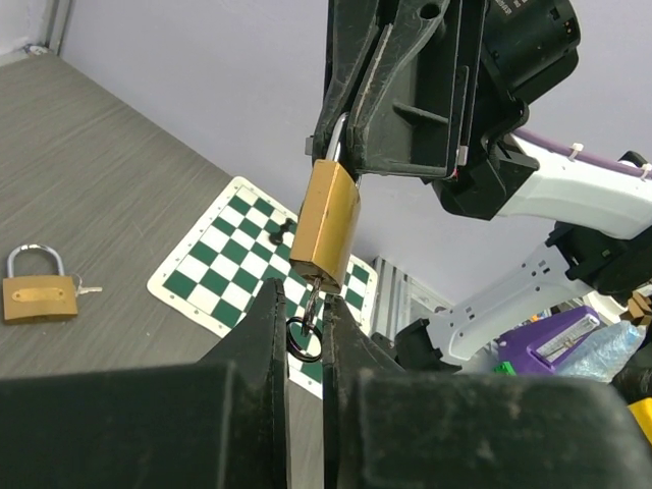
(1) farther from camera: the surface at (610, 95) or the surface at (412, 166)?
Solution: the surface at (610, 95)
(2) Is it the surface at (147, 234) or the surface at (563, 341) that's closer to the camera?
Solution: the surface at (147, 234)
(3) What's the range from the camera to the surface at (112, 198)?
Solution: 62.8 cm
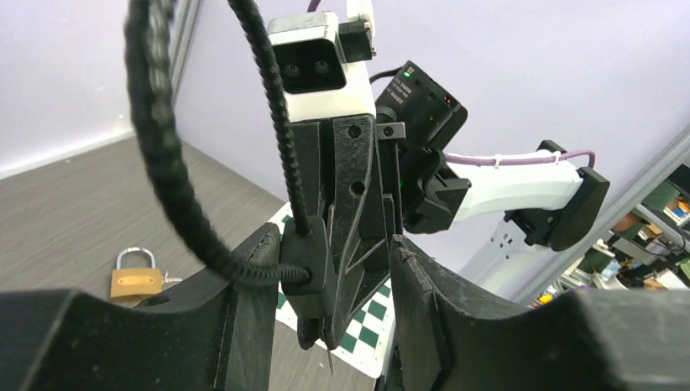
(4) Is it the surface at (232, 355) or the surface at (654, 44) that's closer to the camera?
Solution: the surface at (232, 355)
(5) What's the range from the camera to the surface at (121, 173)?
Solution: 73.1 cm
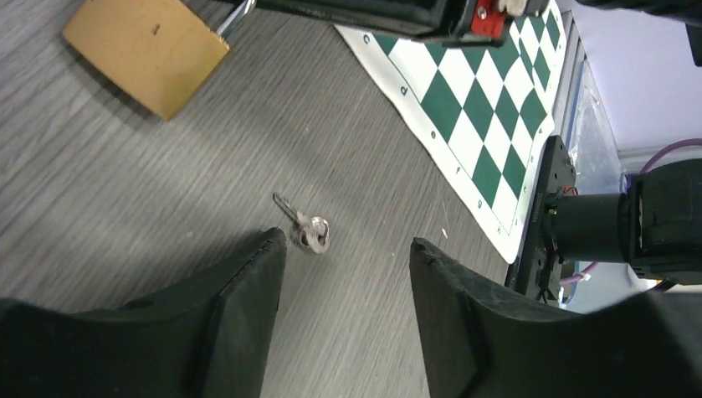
(6) Is it the surface at (325, 301) or the surface at (684, 55) that's closer to the camera?
Solution: the surface at (325, 301)
(7) What's the range from the camera to the surface at (633, 45)?
Solution: 48.3 cm
